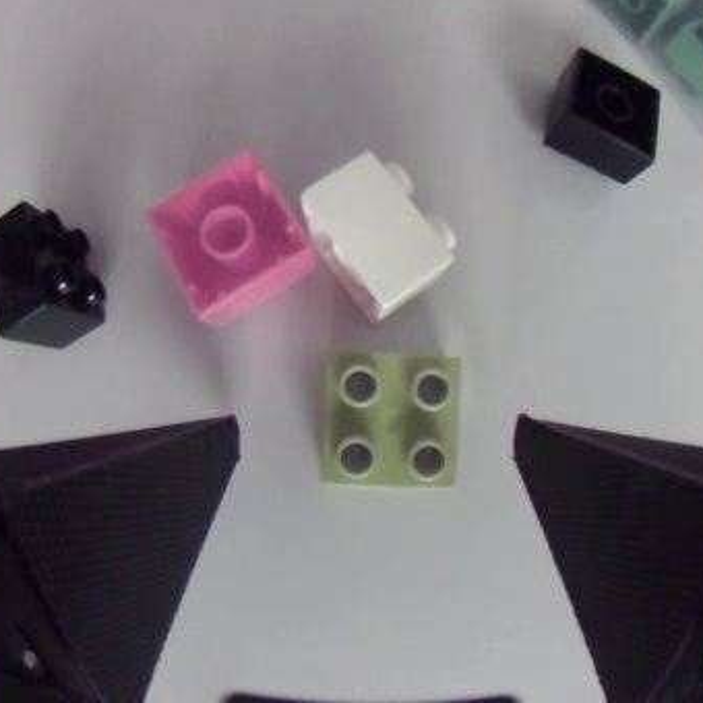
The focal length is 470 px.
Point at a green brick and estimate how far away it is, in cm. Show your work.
Location: (389, 418)
Edges: (387, 487), (393, 352)
Size in pixels = √((393 - 387)² + (487 - 352)²) = 135 px
True size ≈ 3.1 cm
Depth = focal length · true size / size in pixels = 470 · 3.1 / 135 = 10.8 cm
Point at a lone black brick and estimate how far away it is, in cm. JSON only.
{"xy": [44, 271], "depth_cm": 9.3}
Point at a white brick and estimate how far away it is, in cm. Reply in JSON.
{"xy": [375, 236], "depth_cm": 10.0}
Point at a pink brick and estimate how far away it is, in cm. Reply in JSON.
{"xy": [230, 236], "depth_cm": 11.0}
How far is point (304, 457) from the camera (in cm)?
11.9
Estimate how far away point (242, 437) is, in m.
0.12
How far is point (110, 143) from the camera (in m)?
0.13
